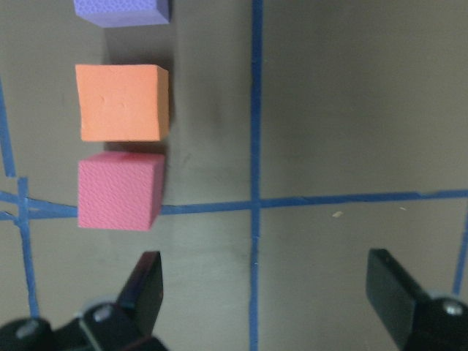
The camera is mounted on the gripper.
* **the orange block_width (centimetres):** 7
